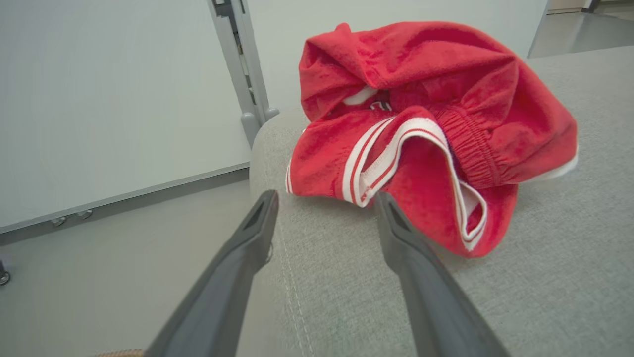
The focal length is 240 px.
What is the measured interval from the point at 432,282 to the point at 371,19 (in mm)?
722

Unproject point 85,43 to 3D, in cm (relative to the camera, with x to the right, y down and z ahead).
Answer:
(-47.9, -28.3, 48.2)

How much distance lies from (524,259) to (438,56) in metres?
0.15

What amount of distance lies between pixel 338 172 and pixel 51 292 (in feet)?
2.72

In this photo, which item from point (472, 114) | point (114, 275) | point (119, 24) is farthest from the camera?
point (114, 275)

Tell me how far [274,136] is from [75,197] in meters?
0.70

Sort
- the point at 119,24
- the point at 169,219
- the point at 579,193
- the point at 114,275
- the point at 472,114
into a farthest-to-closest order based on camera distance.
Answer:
the point at 169,219 → the point at 114,275 → the point at 119,24 → the point at 579,193 → the point at 472,114

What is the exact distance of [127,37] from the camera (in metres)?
0.50

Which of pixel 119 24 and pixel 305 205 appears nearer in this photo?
pixel 305 205

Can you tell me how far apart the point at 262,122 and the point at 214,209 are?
0.978 feet

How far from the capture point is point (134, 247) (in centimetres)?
65.0

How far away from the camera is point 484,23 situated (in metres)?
0.72

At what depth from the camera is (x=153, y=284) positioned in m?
0.56

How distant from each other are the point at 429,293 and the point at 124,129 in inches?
30.01

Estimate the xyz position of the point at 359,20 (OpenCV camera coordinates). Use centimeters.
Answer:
(11.5, -40.7, 61.5)

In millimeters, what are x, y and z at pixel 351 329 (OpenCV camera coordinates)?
(25, 100, 159)

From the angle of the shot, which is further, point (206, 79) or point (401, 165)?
point (206, 79)

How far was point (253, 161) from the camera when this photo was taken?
38.2cm

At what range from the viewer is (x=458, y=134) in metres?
0.15

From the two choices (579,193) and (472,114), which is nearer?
(472,114)

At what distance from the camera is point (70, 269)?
2.022 feet

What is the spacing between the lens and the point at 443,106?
16.3 cm

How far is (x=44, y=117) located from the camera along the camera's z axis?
533 mm
